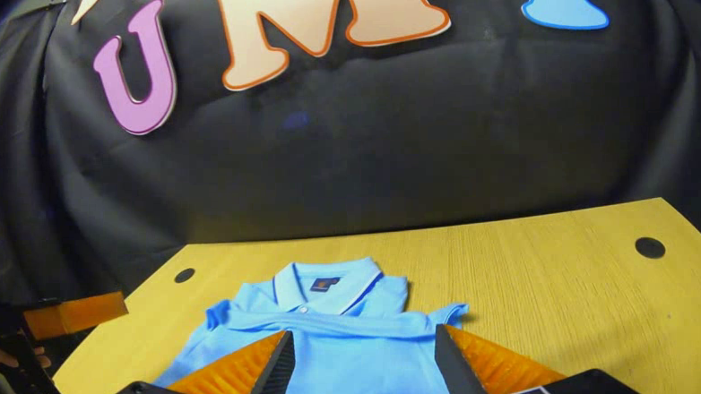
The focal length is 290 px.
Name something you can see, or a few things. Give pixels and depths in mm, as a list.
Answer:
- shirt (334, 383): 220 mm

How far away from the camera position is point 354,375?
0.226 metres

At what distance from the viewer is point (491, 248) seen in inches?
14.30

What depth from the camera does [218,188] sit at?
514 mm

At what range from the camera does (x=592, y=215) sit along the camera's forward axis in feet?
1.134

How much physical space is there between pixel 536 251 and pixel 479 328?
160 millimetres

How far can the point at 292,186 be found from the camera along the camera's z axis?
485 millimetres

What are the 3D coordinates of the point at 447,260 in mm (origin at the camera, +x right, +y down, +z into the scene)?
(134, 98, 370)

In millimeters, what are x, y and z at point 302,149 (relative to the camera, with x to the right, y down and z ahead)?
(-77, -85, 448)

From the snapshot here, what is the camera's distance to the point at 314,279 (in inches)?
16.35

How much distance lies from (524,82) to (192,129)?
0.557 metres

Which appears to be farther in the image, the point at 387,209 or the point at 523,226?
the point at 387,209

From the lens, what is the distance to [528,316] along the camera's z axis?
23.6cm

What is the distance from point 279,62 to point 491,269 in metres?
0.447

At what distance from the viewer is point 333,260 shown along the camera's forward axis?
450 millimetres

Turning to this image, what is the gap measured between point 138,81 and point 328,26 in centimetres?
39.5

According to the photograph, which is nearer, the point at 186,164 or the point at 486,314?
the point at 486,314

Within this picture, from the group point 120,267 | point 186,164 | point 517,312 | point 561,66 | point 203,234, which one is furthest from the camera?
point 120,267
